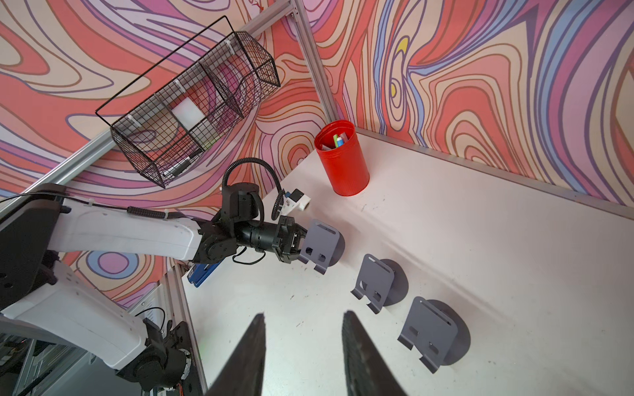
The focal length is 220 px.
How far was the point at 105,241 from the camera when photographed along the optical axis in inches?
12.06

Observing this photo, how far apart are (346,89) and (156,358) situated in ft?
2.617

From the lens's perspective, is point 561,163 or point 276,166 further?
point 276,166

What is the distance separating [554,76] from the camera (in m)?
0.341

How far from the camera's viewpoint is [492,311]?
13.62 inches

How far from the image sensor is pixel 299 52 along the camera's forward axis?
70.3cm

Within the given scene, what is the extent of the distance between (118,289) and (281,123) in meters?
0.695

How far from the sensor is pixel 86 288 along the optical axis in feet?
1.101

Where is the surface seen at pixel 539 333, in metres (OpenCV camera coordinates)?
(0.328, 0.178, 0.312)

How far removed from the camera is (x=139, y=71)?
1.634 ft

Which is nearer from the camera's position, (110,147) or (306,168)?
(110,147)

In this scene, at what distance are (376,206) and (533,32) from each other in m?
0.371

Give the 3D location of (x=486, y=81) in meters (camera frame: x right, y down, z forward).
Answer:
(0.335, -0.202, 0.411)

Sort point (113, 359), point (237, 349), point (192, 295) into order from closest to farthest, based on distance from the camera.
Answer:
point (237, 349) < point (113, 359) < point (192, 295)

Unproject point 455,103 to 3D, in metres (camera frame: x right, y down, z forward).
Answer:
(0.324, -0.191, 0.482)

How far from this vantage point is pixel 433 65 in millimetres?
466

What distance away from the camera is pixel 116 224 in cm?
31.2

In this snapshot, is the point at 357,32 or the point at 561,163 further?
the point at 357,32

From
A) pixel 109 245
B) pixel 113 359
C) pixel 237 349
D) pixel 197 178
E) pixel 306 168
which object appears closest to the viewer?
pixel 237 349

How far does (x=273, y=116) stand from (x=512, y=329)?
720mm

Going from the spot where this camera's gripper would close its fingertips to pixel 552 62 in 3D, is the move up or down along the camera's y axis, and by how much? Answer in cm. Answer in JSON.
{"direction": "up", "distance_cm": 23.9}

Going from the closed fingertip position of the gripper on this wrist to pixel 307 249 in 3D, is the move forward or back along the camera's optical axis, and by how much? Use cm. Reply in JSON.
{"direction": "forward", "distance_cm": 36.2}

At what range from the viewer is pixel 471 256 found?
0.403m

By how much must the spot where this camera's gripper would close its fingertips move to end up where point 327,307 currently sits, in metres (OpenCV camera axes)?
(0.042, 0.158, 0.356)

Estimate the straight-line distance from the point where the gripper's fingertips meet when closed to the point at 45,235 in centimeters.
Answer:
33.1

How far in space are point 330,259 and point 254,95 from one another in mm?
492

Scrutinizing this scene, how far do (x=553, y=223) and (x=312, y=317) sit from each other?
1.506ft
